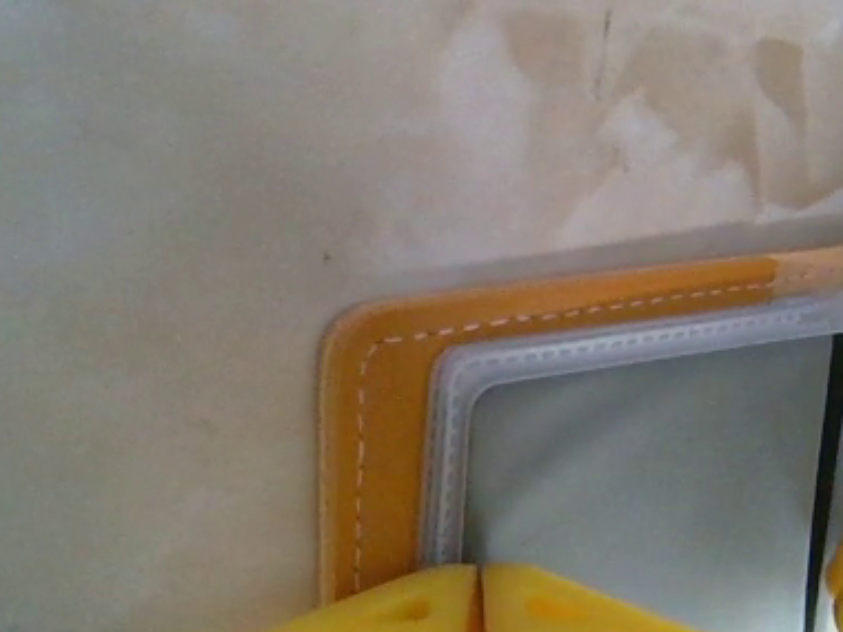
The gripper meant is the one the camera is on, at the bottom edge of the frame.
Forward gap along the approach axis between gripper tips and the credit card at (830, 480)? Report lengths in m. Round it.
about 0.03 m
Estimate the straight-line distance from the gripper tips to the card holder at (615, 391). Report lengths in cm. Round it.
about 3 cm
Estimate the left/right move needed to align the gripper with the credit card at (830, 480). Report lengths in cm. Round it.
right 5 cm
